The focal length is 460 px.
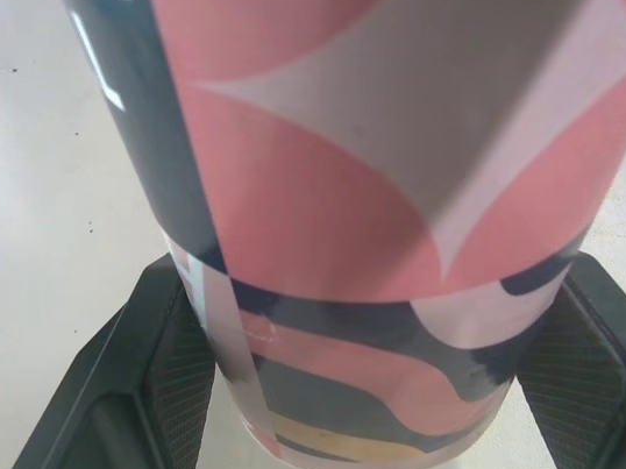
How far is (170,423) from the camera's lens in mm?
63

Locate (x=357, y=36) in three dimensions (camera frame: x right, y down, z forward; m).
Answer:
(0.004, -0.017, 0.039)

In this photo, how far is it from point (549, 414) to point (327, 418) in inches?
1.38

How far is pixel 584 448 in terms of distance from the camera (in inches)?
2.49

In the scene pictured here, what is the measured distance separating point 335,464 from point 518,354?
35 millimetres

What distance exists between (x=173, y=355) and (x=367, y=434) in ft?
0.10

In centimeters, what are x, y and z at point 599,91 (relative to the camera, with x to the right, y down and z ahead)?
(2.9, -1.4, 4.5)

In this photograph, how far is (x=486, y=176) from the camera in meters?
0.05

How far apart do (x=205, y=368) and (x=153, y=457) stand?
1.7 cm

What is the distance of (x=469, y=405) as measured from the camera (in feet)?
0.23

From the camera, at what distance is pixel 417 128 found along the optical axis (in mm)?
44

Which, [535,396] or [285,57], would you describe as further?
[535,396]

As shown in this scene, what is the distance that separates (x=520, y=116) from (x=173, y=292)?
0.05 meters

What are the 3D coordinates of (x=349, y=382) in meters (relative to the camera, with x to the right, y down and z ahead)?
(0.005, 0.020, 0.061)

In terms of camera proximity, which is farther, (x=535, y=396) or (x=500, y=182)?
(x=535, y=396)

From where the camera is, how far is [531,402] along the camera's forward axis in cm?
7.5

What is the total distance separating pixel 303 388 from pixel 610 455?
4.2cm

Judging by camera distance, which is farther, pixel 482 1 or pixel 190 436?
pixel 190 436

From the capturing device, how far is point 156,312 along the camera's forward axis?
0.07 metres

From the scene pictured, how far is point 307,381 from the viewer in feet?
0.20

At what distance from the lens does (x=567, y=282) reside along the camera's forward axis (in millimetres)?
68
